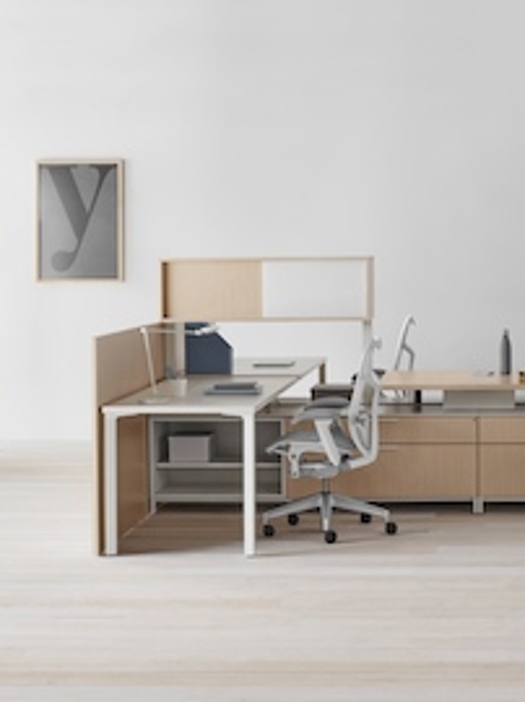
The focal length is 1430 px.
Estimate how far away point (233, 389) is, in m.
6.605
